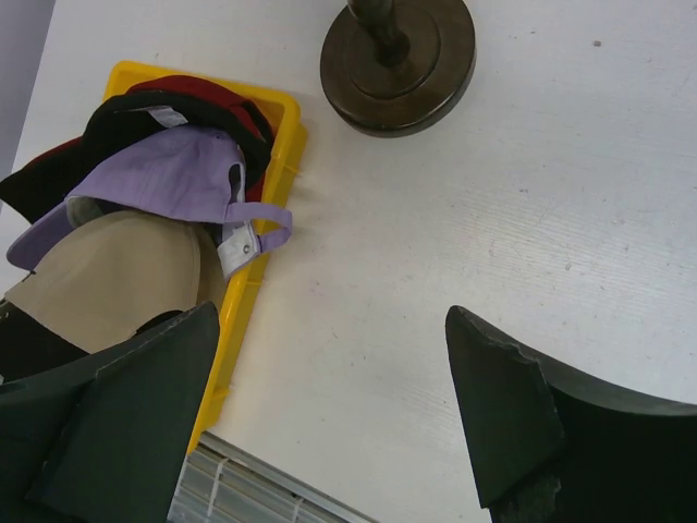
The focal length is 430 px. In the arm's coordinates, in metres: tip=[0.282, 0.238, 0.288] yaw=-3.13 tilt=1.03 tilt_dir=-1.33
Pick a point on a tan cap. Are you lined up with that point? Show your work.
Tan cap: at (129, 267)
Going straight down, the gripper lands at: (443, 313)
Offset right in the picture ~ -0.223 m
Offset up in the picture ~ 0.034 m
Picture right, in the arm's axes = (cos(yaw), sin(yaw)) = (cos(-3.13), sin(-3.13)) = (-1.000, -0.012)
Picture up, in the arm's axes = (-sin(yaw), cos(yaw)) = (0.012, -1.000)
Move = offset right * picture right + offset up * picture up = -0.223 * (-1.000, -0.012) + 0.034 * (0.012, -1.000) = (0.223, -0.031) m
Goal = tip + move = (0.282, 0.238) + (0.223, -0.031) = (0.505, 0.207) m
Length of the move = sqrt(0.223**2 + (-0.031)**2) = 0.225 m
Lined up (within 0.02 m)? 0.225 >= 0.02, so no
